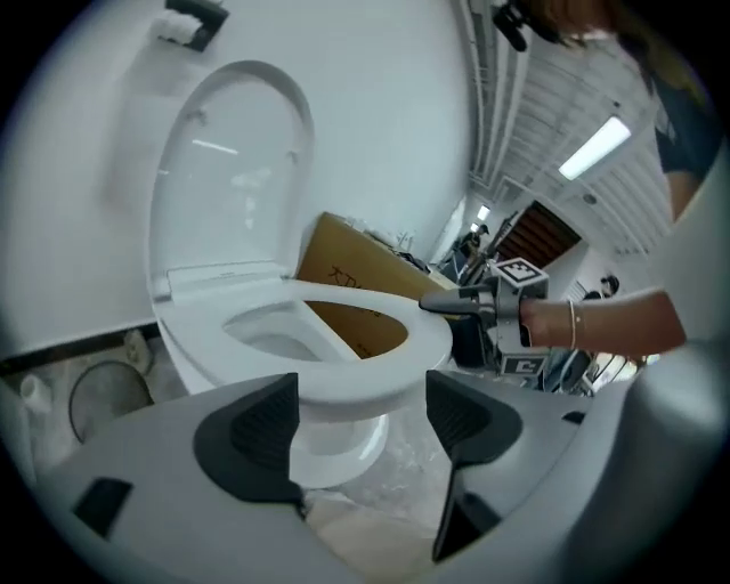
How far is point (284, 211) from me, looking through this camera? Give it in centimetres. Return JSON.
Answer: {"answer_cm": 44.2}
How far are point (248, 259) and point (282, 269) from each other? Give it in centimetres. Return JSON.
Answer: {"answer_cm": 10.9}
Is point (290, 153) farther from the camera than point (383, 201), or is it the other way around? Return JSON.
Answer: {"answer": "point (383, 201)"}
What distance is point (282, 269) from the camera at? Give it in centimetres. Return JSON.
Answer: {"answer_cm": 49.9}
